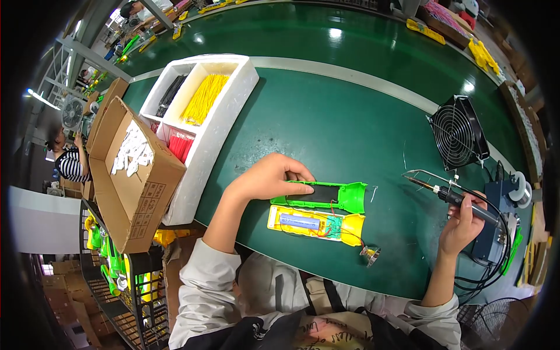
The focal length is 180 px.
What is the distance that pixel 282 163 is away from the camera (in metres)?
0.273

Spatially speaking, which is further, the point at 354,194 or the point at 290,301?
the point at 290,301

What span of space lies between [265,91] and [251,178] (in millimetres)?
222

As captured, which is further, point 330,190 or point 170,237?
point 170,237

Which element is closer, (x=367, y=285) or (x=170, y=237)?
(x=367, y=285)

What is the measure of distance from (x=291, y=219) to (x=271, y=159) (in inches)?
3.96

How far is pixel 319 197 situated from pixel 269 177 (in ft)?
0.314

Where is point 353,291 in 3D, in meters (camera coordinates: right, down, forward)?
(0.161, 0.238, 0.340)

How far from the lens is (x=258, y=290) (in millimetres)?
435

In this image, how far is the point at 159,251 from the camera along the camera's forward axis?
36.8 centimetres

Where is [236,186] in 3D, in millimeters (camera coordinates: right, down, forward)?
(-73, -3, 269)

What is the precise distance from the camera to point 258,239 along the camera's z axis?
1.067ft

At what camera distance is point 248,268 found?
18.64 inches

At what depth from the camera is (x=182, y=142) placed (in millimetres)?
297

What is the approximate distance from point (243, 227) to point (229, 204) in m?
0.083

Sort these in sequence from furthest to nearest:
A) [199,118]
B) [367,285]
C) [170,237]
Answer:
[170,237] → [199,118] → [367,285]

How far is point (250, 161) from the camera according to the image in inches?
13.70

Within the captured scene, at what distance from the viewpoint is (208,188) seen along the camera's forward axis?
0.361 metres

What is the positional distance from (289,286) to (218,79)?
0.532 meters

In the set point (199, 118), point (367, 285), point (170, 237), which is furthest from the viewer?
point (170, 237)

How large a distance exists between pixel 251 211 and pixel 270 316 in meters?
0.214

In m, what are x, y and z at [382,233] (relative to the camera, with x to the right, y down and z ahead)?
(0.177, 0.080, 0.279)

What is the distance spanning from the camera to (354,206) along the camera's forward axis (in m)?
0.288
